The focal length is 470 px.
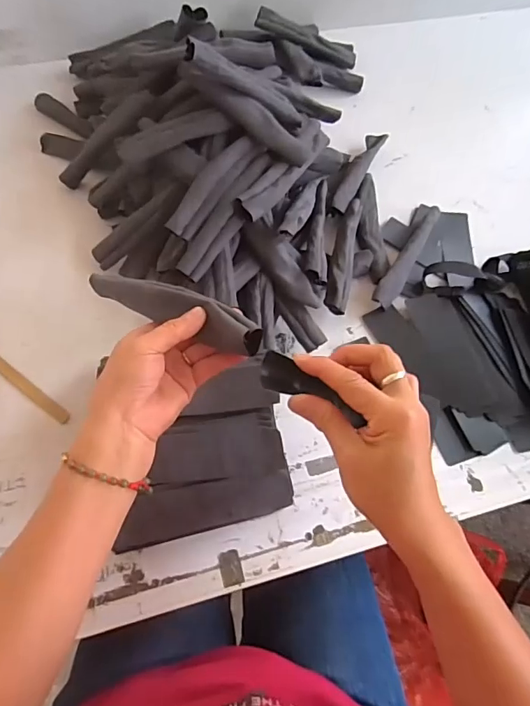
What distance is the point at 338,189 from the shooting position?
67.3 cm

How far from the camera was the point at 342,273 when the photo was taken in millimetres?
609

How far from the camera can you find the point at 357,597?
56.2cm

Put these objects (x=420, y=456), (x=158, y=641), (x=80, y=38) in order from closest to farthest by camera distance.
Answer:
(x=420, y=456), (x=158, y=641), (x=80, y=38)

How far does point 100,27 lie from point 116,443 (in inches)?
31.10

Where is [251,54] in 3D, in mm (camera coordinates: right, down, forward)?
(-19, -398, 605)

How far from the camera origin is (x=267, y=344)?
1.799 feet

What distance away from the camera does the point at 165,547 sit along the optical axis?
50.0 cm

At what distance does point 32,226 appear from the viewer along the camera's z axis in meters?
0.650

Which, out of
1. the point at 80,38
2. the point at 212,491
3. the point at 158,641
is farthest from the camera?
the point at 80,38

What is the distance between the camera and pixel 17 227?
0.647m

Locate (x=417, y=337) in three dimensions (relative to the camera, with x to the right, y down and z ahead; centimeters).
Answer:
(19.8, -2.2, 62.3)

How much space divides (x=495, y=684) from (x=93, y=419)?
1.028 feet

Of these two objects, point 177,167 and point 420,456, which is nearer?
point 420,456

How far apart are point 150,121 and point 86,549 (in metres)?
0.482

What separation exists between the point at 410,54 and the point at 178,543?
894 millimetres

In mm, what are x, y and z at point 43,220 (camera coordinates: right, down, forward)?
(-319, -191, 654)

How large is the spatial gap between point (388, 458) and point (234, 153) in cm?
40.1

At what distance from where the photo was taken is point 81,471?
33.2cm

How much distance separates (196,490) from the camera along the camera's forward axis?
0.472m

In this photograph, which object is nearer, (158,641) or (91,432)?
(91,432)

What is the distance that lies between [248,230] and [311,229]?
3.65 inches

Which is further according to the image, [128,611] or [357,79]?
[357,79]
